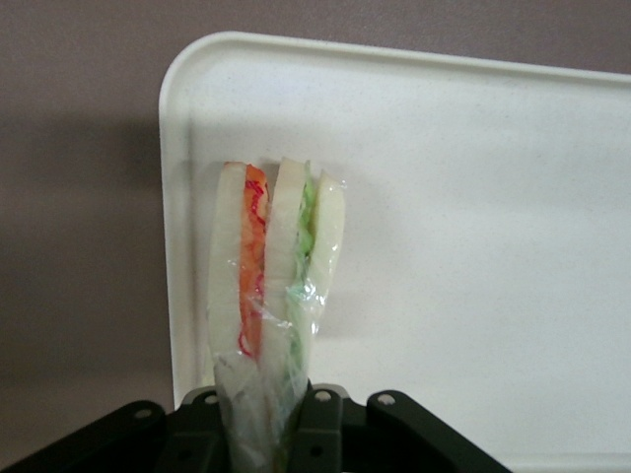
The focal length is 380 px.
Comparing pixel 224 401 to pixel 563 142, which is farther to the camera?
pixel 563 142

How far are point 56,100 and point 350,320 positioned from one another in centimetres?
18.5

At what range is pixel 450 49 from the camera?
0.181 metres

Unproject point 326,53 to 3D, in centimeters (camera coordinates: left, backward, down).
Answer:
(-0.4, -17.7, -8.7)

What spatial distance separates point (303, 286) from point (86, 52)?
0.148m

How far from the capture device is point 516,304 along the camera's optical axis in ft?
0.751

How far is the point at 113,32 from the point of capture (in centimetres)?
16.8

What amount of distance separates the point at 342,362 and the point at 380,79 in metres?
0.160

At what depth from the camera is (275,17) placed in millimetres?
171

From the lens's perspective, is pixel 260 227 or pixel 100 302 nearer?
pixel 260 227

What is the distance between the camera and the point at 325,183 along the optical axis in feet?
0.504

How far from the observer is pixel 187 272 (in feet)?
0.675

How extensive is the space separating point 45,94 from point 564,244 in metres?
0.279

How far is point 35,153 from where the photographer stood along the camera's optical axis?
0.182 m

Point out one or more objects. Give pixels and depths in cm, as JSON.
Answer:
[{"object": "sandwich", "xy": [277, 286], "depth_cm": 12.1}, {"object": "tray", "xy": [473, 197], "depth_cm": 20.5}]

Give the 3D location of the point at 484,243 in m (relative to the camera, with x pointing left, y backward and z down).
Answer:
(-0.093, -0.214, 0.001)

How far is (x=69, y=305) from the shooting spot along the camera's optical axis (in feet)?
0.685

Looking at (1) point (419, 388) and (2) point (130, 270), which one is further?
(1) point (419, 388)
